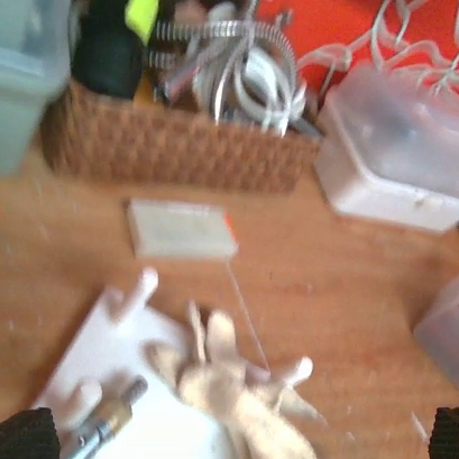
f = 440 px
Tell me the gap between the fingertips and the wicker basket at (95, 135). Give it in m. From the fingertips, the distance to the wicker basket at (95, 135) comes to 0.301 m.
